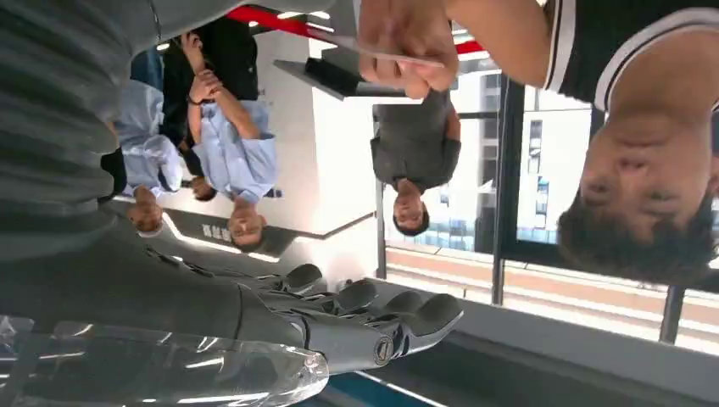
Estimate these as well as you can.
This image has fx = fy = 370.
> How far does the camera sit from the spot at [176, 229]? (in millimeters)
5111 mm
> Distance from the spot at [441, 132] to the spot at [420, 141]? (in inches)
4.9 in
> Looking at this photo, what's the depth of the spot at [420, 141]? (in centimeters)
196.5 cm
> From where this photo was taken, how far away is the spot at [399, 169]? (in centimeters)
208.0 cm
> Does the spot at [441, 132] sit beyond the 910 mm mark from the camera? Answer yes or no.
Yes
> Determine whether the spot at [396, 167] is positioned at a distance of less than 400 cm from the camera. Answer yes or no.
Yes
